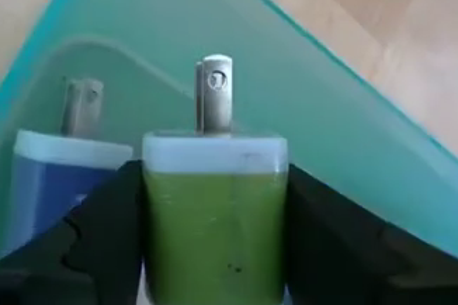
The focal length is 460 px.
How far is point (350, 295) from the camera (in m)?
0.07
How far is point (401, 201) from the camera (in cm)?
20.9
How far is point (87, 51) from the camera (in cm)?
15.2
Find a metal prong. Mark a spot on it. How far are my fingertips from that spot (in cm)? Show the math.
Where the fingertips would meet: pixel (206, 182), depth ≈ 11.0 cm
Metal prong: pixel (83, 103), depth ≈ 14.7 cm
Ahead = object depth - fingertip depth = 14.7 - 11.0 = 3.7 cm
Right of the fingertips ≈ -3.6 cm
Down from the fingertips ≈ -1.9 cm
Total distance = √(ahead² + right² + down²) = √(3.7² + (-3.6)² + (-1.9)²) = 5.5 cm
